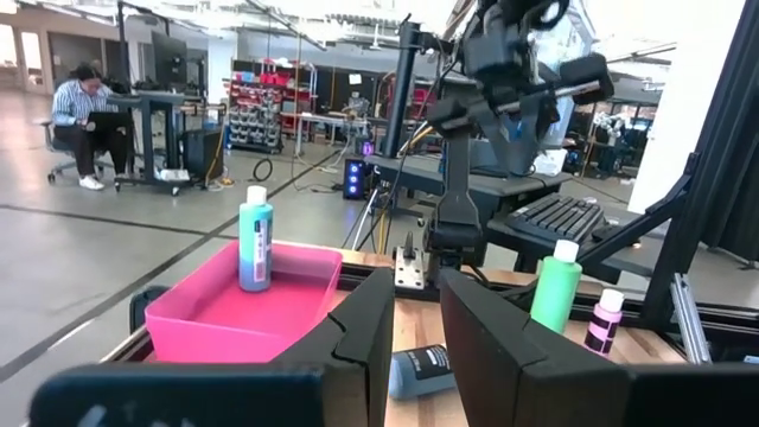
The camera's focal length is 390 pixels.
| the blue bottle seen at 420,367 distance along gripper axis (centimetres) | 24.2 |
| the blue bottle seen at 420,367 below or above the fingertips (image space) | below |
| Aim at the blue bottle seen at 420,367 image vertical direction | down |
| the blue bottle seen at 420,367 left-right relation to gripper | right |
